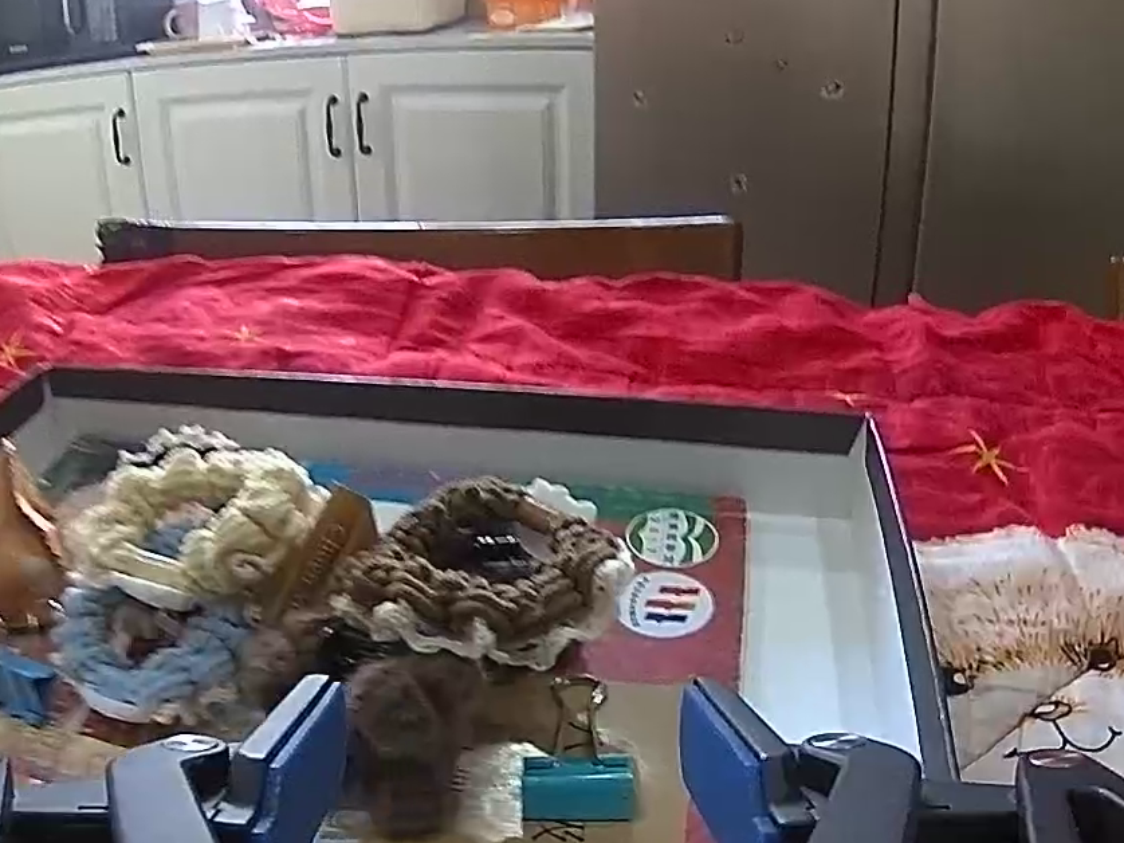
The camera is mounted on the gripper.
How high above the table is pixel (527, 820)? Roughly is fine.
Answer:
0.00m
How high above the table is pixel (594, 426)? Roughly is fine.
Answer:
0.02m
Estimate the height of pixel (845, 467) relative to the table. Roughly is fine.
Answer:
0.02m
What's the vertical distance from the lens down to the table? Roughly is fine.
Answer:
0.19m
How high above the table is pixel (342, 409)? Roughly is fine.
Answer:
0.02m
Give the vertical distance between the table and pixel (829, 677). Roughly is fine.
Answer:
0.00m
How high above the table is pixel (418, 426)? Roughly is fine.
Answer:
0.02m
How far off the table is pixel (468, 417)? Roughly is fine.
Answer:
0.02m
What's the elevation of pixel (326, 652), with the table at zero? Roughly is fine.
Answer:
0.04m
